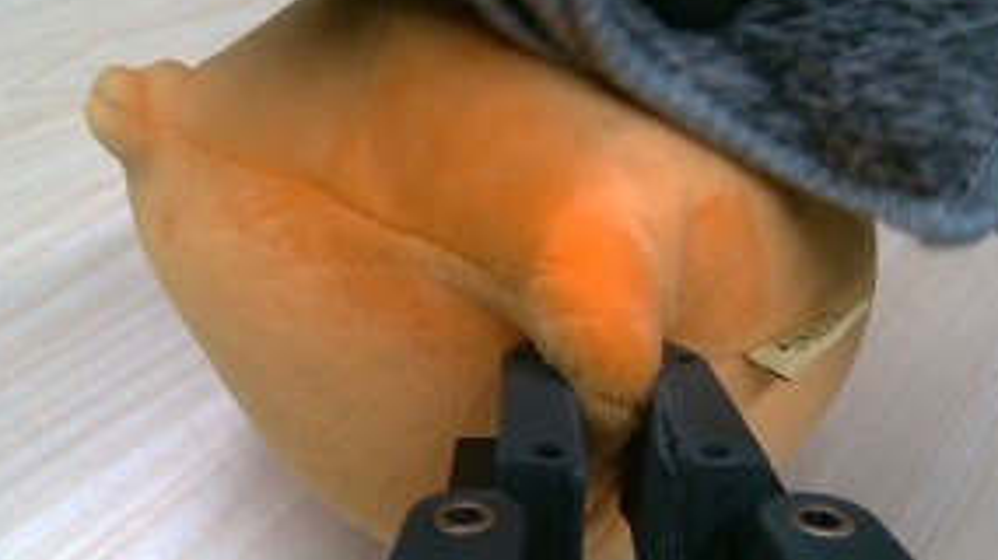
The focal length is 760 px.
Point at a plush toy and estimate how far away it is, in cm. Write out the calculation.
Location: (414, 204)
Edges: (319, 494), (562, 69)
Size in pixels = sqrt((562 - 319)**2 + (494 - 69)**2) = 490 px
Real size ~ 7.3 cm
Depth = focal length * real size / size in pixels = 760 * 7.3 / 490 = 11.3 cm
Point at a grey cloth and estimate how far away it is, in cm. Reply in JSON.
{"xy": [968, 85], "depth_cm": 9.1}
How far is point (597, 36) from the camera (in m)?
0.105
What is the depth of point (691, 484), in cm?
7.5
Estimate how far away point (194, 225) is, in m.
0.110
